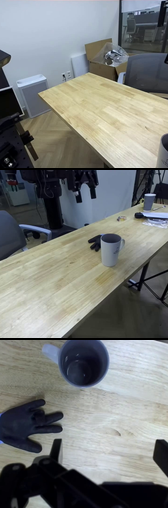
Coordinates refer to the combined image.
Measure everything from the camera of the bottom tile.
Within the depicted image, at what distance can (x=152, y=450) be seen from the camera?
454mm

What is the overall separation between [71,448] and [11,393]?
197 millimetres

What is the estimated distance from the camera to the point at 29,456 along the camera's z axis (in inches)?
16.81

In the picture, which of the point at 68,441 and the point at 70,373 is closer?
the point at 70,373

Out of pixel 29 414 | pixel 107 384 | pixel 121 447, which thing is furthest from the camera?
pixel 121 447

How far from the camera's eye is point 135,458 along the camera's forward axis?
453 mm

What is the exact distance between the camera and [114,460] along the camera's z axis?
17.68 inches

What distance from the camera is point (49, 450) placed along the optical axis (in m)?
0.43

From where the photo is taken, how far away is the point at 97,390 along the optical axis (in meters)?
0.42

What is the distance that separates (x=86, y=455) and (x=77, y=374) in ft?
0.66

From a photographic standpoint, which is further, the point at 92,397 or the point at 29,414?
the point at 92,397

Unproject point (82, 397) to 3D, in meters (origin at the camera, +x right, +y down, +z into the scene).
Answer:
(-0.003, -0.064, 0.417)

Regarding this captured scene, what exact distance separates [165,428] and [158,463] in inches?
12.89

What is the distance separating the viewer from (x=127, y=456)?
0.45m

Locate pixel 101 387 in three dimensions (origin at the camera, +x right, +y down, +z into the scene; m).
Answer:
(0.043, -0.088, 0.417)

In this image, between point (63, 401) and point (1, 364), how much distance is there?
16.6 centimetres

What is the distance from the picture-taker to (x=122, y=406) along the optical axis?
16.90 inches
